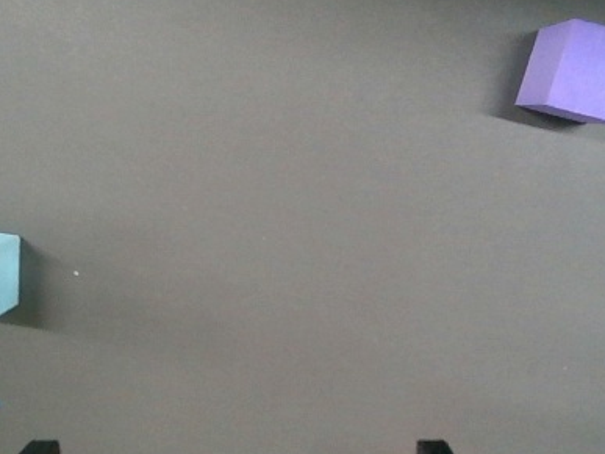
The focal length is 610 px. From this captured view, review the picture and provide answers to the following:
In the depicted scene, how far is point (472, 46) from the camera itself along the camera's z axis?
487 millimetres

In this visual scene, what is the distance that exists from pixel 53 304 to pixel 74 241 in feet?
0.20

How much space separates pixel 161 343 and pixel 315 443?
16.6cm

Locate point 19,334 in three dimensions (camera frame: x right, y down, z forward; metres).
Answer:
(-0.254, 0.096, 0.524)

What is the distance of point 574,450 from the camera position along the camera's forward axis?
550 millimetres

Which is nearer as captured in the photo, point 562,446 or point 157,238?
point 157,238

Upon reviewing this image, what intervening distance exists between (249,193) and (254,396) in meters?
0.18

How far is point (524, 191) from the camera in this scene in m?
0.51

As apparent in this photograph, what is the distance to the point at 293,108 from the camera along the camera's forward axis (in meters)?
0.49

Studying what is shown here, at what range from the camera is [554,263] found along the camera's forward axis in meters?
0.52

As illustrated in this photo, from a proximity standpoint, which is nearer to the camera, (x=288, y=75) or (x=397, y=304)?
(x=288, y=75)

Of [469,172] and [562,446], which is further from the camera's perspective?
[562,446]

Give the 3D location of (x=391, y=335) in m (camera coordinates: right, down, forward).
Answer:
(0.077, 0.095, 0.528)

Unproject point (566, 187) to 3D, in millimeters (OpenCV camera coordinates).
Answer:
(216, -32, 508)

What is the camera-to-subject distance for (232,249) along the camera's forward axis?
1.681 feet

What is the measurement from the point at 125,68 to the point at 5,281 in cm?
20.3

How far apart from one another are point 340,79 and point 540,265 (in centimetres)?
22.9

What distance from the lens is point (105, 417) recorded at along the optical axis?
53.9 cm

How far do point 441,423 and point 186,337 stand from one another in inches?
9.47

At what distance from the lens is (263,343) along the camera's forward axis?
1.732ft

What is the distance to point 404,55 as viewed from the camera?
48.7cm
